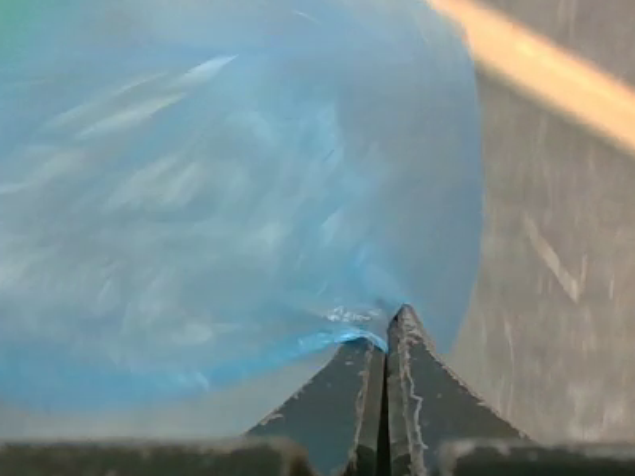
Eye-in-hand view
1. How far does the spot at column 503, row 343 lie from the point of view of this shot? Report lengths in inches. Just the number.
18.1
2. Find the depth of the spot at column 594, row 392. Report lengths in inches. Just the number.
17.3
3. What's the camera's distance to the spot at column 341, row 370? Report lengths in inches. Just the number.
4.0
